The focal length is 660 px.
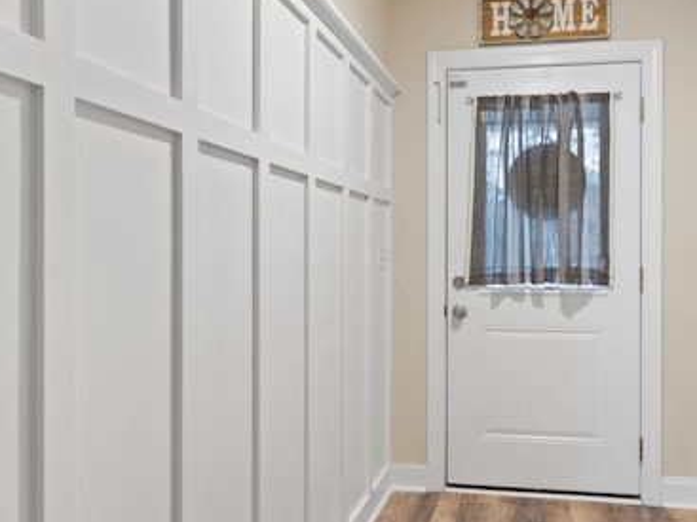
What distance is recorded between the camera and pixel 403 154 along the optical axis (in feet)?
10.6

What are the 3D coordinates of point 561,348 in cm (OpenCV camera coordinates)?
(101, 42, 303)

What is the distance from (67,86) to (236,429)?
869mm

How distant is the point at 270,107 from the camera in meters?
1.79

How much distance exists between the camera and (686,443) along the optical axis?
2849 mm

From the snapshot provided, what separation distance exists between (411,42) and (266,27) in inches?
65.3

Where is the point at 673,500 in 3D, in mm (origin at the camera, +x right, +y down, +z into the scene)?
(1489, 1099, 2851)

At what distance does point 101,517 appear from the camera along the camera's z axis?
1.09m

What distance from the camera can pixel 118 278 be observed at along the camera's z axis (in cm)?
114

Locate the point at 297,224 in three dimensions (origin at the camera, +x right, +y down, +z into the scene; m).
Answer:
(-0.14, -0.11, 1.97)

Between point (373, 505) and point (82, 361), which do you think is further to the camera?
point (373, 505)

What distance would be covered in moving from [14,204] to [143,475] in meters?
0.54

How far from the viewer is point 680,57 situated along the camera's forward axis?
113 inches

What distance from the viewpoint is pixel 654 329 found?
114 inches

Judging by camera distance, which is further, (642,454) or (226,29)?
(642,454)

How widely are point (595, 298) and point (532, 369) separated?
447 millimetres

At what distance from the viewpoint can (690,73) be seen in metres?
2.87

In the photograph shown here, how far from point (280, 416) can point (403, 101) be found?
75.5 inches

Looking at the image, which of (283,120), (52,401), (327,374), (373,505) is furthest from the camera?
(373,505)

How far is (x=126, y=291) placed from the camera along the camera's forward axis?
1.16m

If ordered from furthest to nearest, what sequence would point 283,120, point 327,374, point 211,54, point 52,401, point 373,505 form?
1. point 373,505
2. point 327,374
3. point 283,120
4. point 211,54
5. point 52,401

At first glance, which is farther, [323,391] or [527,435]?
[527,435]

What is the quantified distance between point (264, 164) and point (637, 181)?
197cm
